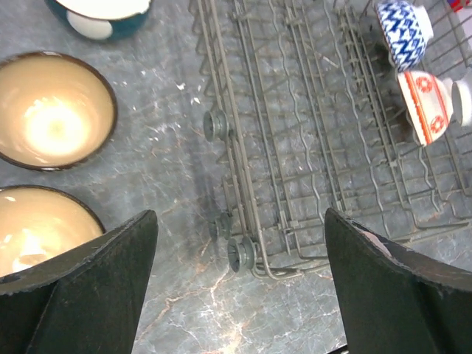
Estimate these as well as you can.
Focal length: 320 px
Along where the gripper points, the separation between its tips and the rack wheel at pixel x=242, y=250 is 44 millimeters.
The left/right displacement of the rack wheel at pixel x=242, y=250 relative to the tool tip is 1 millimeter to the right.
